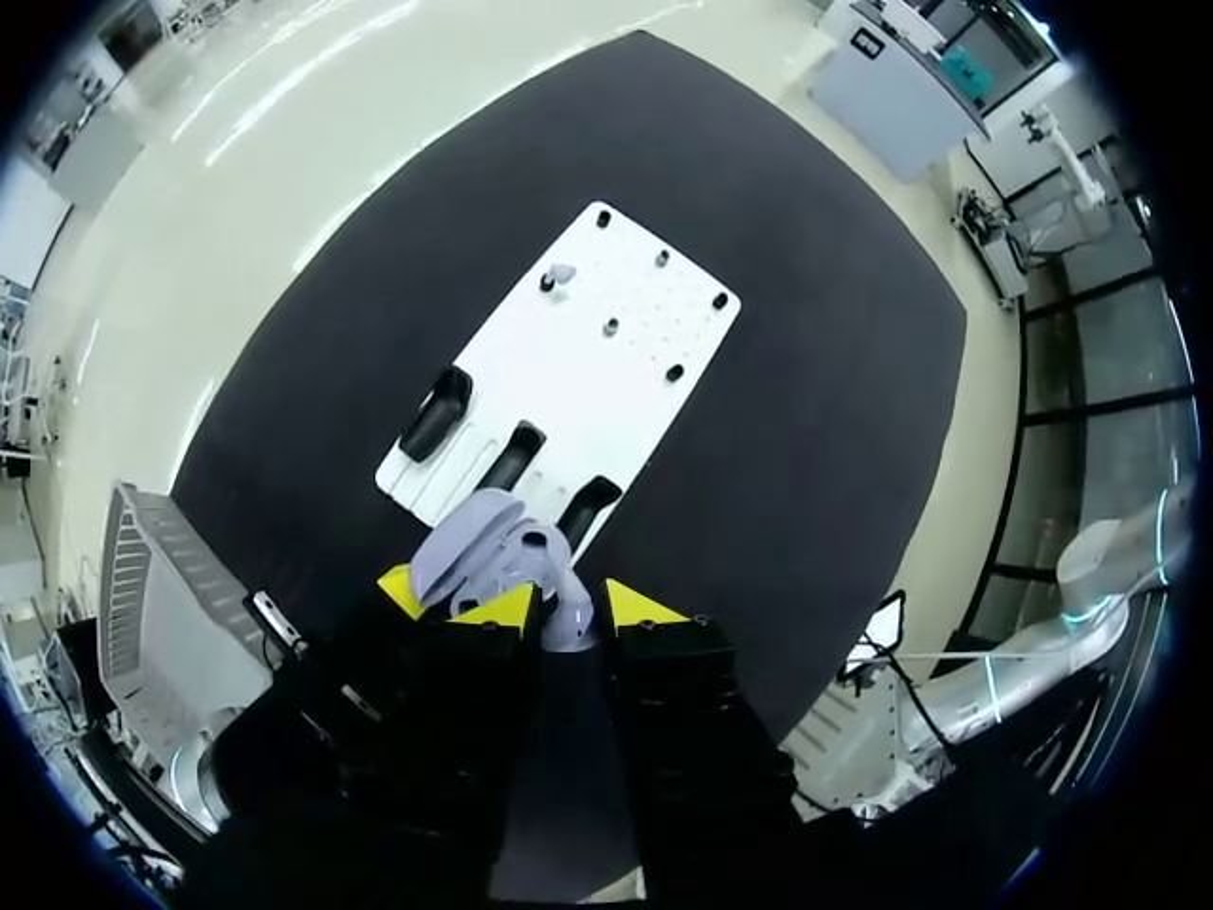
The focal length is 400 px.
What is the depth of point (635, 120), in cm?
33.3
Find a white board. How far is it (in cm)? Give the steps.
Location: (544, 361)
Opposite edges: (478, 332), (648, 459)
Size in the image = √((648 - 478)² + (459 - 332)²) = 212 px
True size ≈ 15.9 cm
Depth = focal length × true size / size in the image = 400 × 15.9 / 212 = 30.0 cm
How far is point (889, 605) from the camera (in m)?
0.766
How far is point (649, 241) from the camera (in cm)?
31.1
